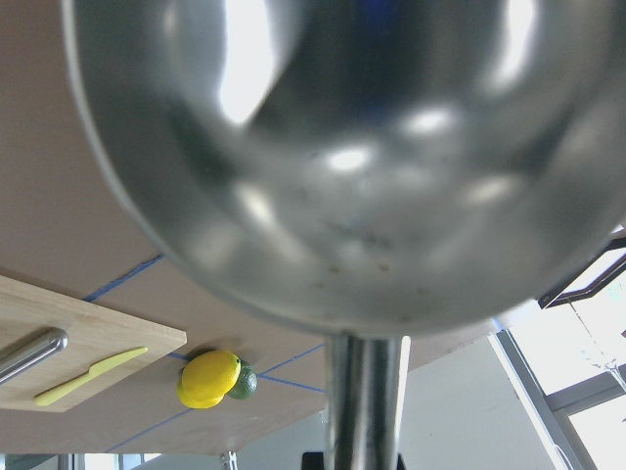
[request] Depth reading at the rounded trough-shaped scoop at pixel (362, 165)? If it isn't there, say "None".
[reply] 4.7 inches
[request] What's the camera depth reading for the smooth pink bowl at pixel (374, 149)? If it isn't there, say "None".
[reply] None
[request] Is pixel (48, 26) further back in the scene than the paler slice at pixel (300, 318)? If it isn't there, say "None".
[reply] None
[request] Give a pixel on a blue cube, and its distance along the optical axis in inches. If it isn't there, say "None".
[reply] None
